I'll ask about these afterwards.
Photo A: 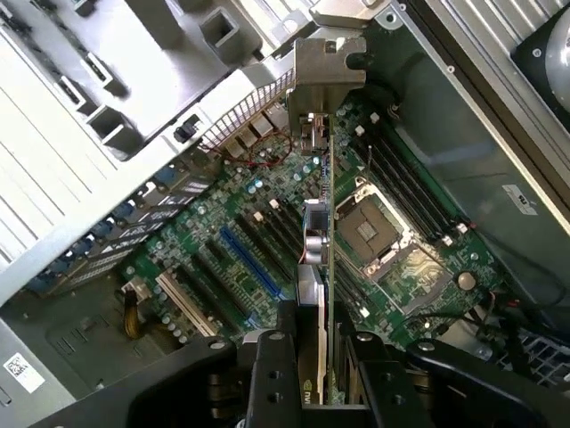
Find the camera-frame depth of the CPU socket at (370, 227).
375 mm
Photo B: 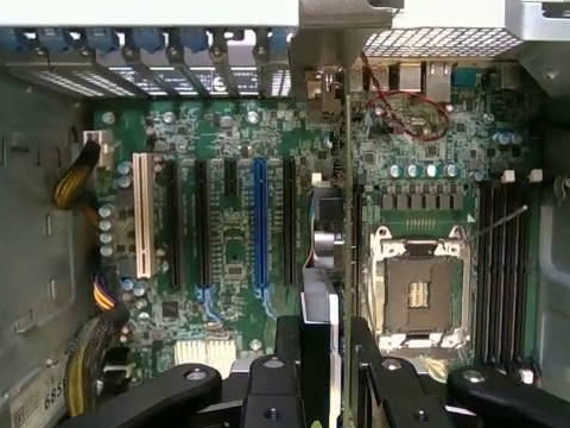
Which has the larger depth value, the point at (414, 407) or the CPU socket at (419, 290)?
the CPU socket at (419, 290)
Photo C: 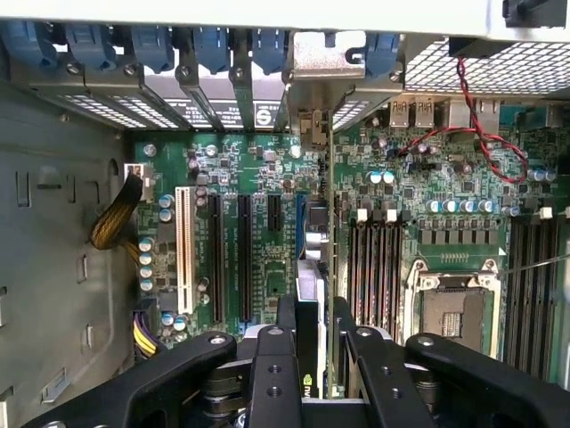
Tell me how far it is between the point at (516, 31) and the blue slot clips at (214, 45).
94 mm
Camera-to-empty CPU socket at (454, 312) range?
265 mm
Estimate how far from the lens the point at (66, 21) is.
93 mm
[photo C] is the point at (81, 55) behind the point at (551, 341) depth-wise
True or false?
false
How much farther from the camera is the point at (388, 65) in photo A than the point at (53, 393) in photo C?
131 mm
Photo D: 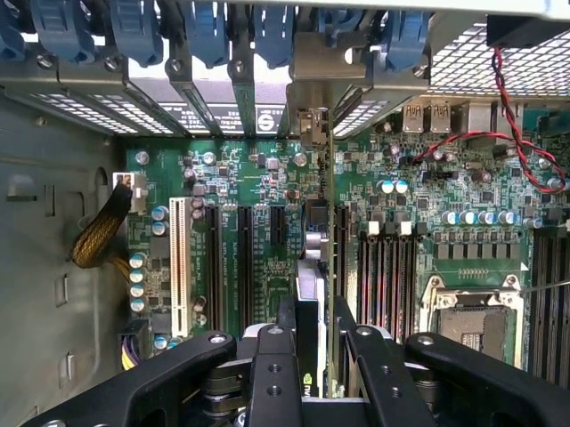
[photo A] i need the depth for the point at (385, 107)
355 mm
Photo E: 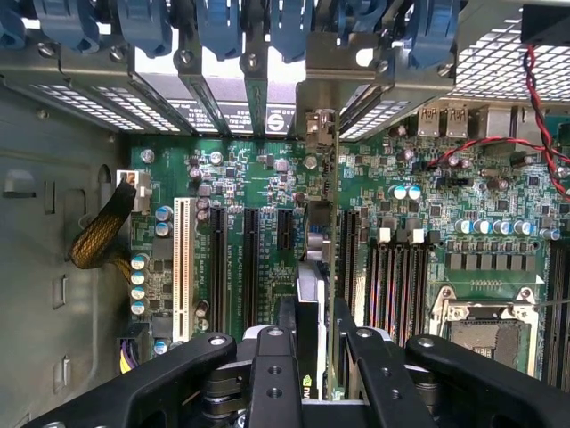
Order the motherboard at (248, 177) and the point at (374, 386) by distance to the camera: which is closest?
the point at (374, 386)
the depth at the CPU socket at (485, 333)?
232 mm
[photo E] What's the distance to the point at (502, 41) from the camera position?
122 mm
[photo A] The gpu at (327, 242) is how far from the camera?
153 mm
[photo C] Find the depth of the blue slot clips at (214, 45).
119 mm
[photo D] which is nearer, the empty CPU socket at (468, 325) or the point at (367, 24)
the point at (367, 24)
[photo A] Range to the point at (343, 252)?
374 mm
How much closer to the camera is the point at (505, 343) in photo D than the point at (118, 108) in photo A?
137 mm
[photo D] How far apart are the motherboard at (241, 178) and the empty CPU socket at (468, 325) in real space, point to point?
185 mm
